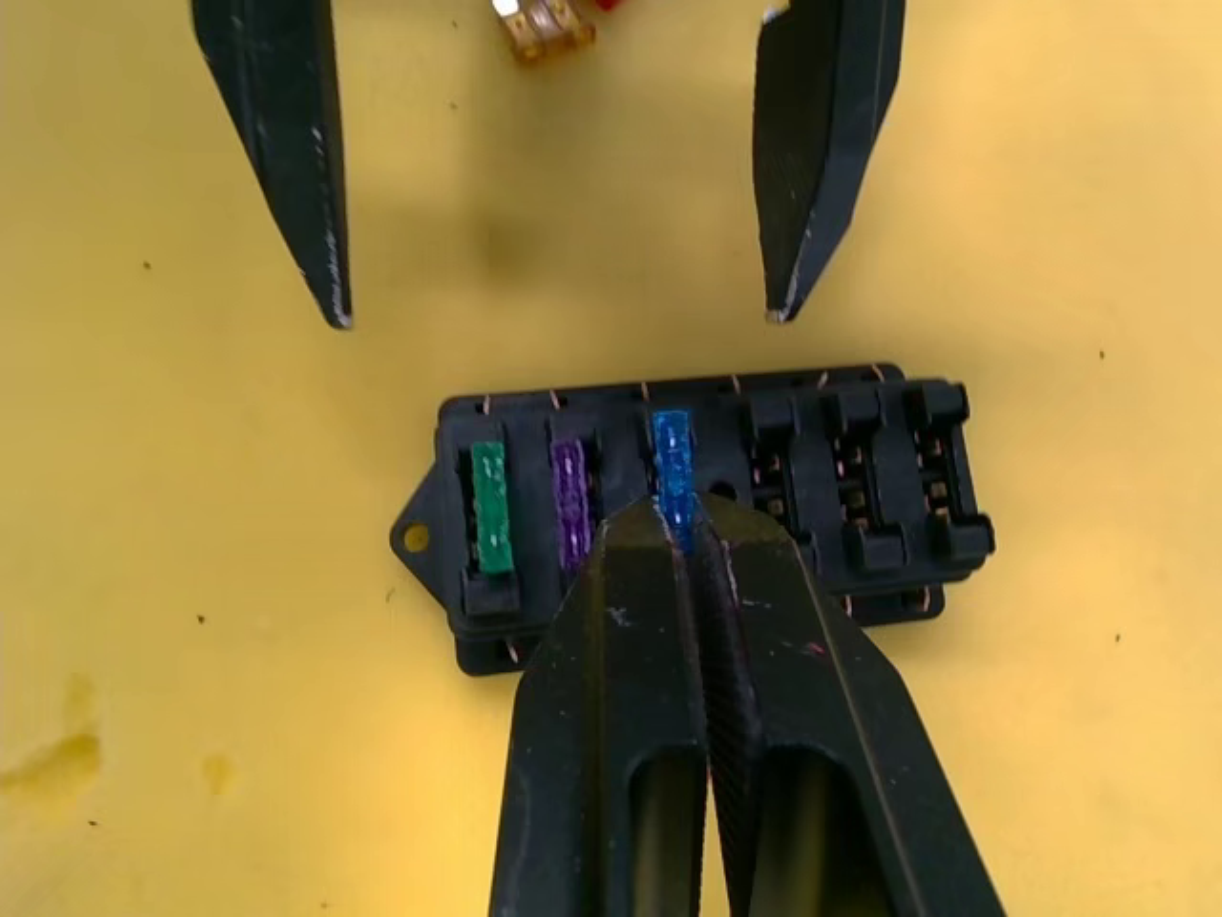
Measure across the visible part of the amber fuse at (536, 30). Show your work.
Actual size ≈ 1.8 cm
Endpoints: (506, 30), (592, 30)
Size in the image = 592 - 506 = 86 px
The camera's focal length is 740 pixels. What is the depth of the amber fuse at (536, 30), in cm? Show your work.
Depth = focal length * actual size / size in the image = 740 * 1.8 / 86 = 15.5 cm
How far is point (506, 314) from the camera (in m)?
0.15
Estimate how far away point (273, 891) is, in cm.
12.7
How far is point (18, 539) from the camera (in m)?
0.13
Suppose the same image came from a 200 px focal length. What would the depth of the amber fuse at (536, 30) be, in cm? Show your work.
Depth = focal length * actual size / size in the image = 200 * 1.8 / 86 = 4.2 cm
